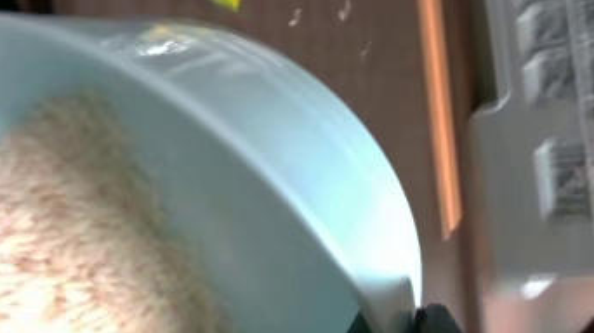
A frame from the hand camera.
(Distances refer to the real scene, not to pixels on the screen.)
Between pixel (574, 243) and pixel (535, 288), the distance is 0.061m.
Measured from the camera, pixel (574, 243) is 0.418m away.
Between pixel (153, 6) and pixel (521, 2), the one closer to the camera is pixel (153, 6).
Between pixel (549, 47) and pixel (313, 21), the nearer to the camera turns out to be pixel (313, 21).
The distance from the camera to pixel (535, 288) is 0.459m.
